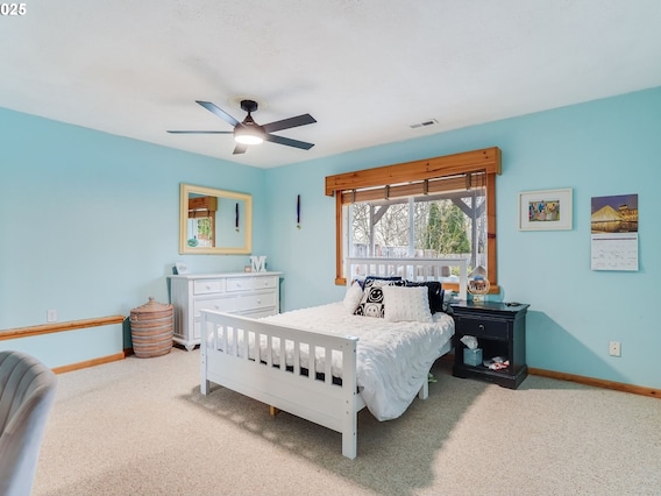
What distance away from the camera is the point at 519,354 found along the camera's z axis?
10.3 feet

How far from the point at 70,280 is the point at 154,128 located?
1774mm

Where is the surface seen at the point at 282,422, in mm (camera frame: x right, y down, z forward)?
(-331, 1210, 2507)

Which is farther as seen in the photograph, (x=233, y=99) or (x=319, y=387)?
(x=233, y=99)

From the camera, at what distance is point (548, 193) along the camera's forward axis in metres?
3.24

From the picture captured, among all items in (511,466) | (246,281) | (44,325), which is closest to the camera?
(511,466)

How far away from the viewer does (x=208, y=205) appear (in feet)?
16.3

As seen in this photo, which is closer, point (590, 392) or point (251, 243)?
point (590, 392)

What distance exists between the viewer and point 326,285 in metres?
4.89

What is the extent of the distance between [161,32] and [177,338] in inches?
133

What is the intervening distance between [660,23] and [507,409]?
2634 mm

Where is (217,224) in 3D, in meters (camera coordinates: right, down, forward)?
(-1.57, -0.33, 5.08)

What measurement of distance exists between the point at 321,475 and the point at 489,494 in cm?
84

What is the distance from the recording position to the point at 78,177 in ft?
12.6

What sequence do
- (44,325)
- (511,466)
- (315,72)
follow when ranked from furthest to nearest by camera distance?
1. (44,325)
2. (315,72)
3. (511,466)

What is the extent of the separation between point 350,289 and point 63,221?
3.00m

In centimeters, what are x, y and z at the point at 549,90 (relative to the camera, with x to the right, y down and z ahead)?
(179, -128, 284)

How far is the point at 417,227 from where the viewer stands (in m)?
4.22

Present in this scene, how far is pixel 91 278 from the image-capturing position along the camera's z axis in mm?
3910

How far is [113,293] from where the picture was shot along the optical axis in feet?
13.4

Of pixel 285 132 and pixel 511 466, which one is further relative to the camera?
pixel 285 132

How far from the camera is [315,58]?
2428 mm

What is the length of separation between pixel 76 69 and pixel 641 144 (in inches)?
173
